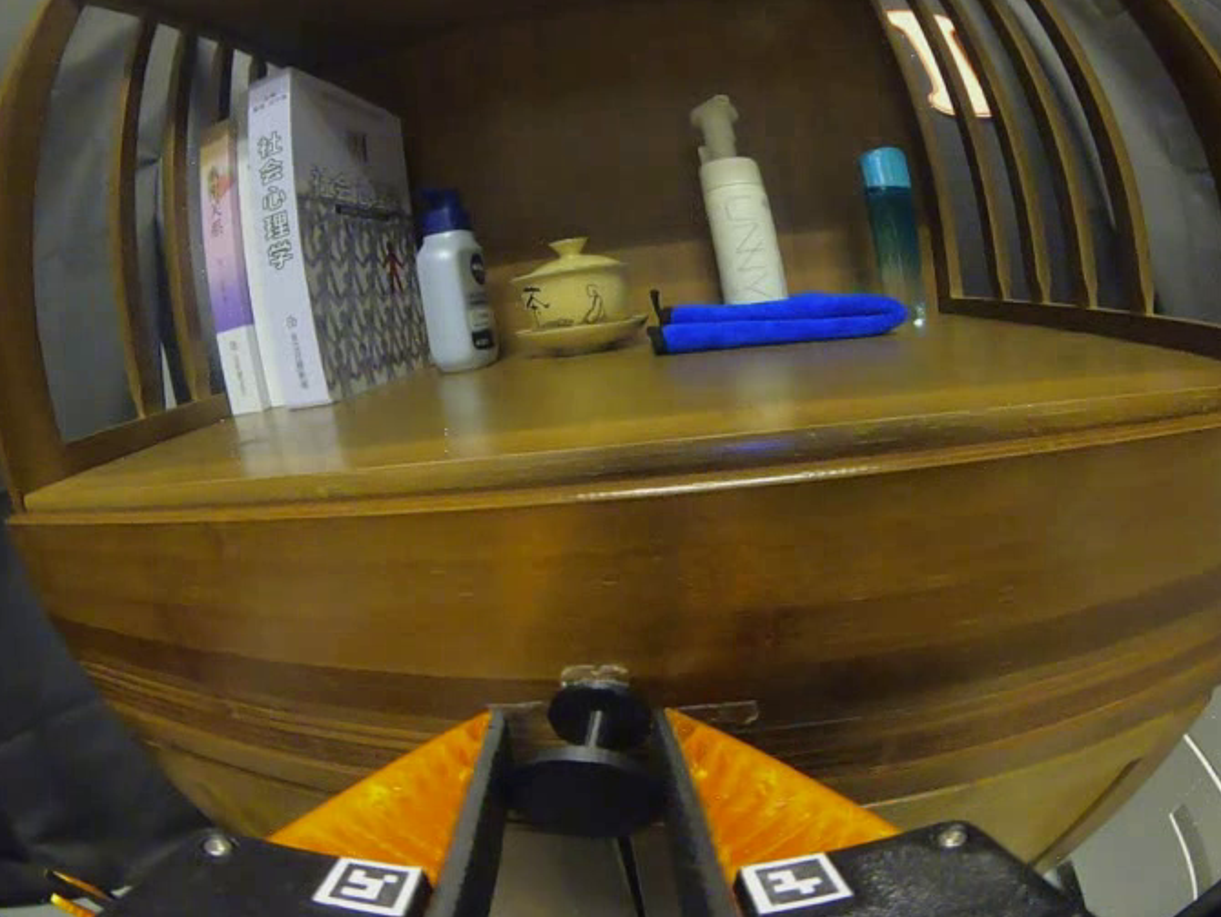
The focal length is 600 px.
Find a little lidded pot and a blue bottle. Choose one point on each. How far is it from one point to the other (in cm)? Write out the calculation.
Little lidded pot: pixel (574, 292), depth ≈ 35.5 cm
Blue bottle: pixel (893, 216), depth ≈ 33.5 cm
Offset in the image plane ≈ 23.0 cm
Depth offset = 35.5 - 33.5 = 2.0 cm
Distance = sqrt(offset in the image plane^2 + depth offset^2) = sqrt(23.0^2 + 2.0^2) = 23.1 cm
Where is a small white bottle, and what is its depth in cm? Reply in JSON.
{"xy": [454, 283], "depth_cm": 35.8}
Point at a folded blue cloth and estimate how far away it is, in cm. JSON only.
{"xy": [780, 319], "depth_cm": 30.1}
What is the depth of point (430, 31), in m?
0.403
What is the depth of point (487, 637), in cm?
15.2
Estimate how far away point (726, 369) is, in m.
0.237
